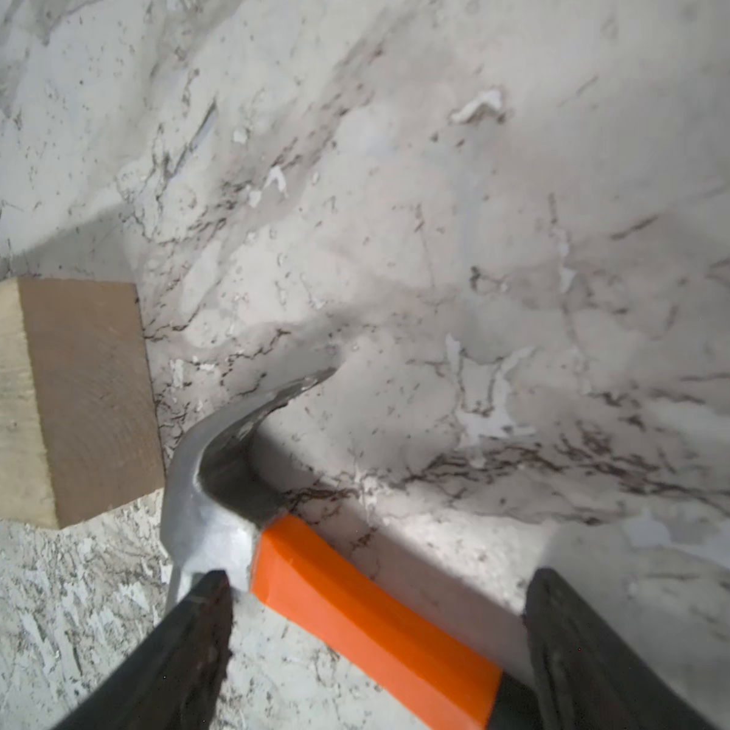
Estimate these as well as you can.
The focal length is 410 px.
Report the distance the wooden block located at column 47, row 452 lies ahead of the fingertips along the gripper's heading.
0.04 m forward.
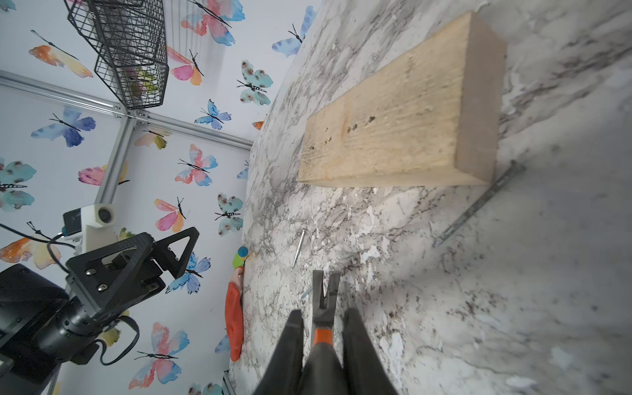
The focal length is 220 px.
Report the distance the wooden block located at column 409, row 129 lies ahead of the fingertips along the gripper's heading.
0.08 m forward.
